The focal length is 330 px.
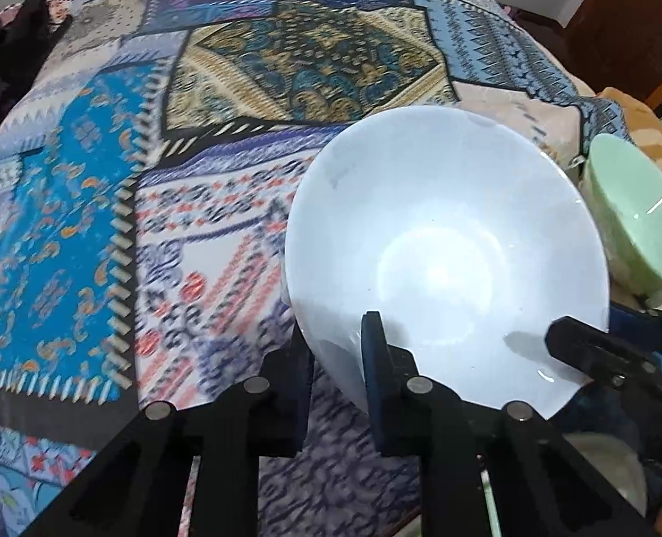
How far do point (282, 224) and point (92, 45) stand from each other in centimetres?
33.7

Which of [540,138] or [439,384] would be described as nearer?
[439,384]

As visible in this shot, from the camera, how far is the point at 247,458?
0.185ft

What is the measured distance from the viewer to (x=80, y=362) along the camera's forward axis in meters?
0.138

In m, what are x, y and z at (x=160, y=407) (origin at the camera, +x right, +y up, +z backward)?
(-0.042, -0.035, -0.067)

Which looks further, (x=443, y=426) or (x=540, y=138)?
(x=540, y=138)

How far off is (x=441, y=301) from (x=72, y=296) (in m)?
0.206

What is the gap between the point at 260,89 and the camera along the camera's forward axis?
19.8cm

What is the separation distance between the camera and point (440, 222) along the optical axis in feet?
0.502

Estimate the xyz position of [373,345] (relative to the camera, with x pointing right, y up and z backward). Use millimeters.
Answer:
(13, -24, -98)

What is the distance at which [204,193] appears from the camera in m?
0.170

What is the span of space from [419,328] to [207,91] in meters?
0.203

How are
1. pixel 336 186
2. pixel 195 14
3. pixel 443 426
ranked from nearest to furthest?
pixel 443 426, pixel 336 186, pixel 195 14

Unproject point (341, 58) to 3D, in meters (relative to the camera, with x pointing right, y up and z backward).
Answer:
(0.007, 0.158, -0.210)

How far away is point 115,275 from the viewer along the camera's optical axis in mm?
157

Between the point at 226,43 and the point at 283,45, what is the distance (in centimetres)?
4.7

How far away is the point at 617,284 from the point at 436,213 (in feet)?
0.511

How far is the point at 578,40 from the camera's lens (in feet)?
3.827

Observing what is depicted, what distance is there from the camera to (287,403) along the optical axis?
0.249ft

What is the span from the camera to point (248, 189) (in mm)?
167

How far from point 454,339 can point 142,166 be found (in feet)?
0.692

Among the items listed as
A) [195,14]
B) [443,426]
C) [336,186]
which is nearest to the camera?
[443,426]

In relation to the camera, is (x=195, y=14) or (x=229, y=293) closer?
(x=229, y=293)
